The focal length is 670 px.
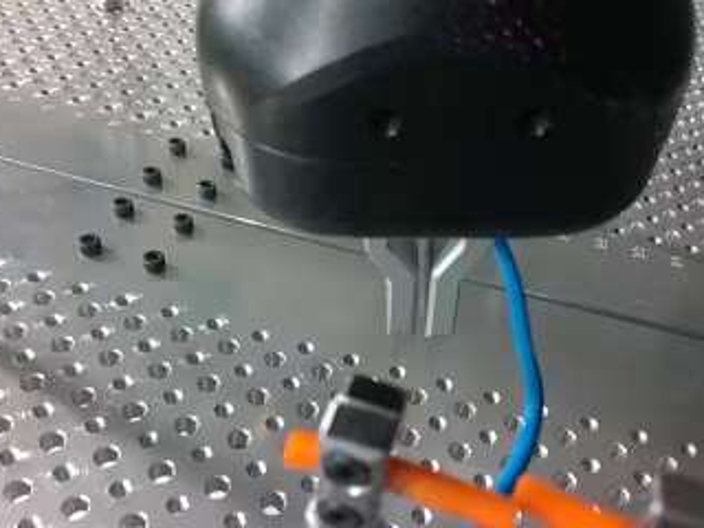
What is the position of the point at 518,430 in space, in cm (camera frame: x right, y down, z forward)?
(6.5, 6.6, 26.1)

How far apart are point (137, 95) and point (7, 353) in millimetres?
205

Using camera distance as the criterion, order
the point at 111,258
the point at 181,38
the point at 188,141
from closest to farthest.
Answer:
the point at 111,258, the point at 188,141, the point at 181,38

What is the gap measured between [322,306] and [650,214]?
21.1 centimetres

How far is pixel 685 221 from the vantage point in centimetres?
38.6

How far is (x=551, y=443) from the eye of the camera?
10.18 inches

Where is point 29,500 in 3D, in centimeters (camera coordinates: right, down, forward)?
(-10.4, 7.7, 21.8)

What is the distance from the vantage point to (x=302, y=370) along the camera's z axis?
27.1 centimetres

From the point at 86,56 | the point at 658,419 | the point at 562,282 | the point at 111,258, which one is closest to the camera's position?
the point at 658,419

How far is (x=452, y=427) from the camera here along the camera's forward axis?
0.848 ft

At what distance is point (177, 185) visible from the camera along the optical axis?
35.3cm

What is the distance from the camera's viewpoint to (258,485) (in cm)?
23.1

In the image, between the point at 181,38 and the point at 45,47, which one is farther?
the point at 181,38

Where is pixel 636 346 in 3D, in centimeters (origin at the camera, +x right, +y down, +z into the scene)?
(13.1, 3.8, 30.4)

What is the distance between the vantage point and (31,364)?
25.8 centimetres

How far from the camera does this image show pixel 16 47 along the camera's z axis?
44.0cm

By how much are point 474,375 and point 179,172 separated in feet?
0.628

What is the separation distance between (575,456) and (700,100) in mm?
371

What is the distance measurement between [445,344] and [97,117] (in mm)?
243

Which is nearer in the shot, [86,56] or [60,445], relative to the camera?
[60,445]

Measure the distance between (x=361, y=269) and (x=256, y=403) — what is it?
9.0 centimetres

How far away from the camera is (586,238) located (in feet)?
1.186

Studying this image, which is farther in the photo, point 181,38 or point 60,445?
point 181,38
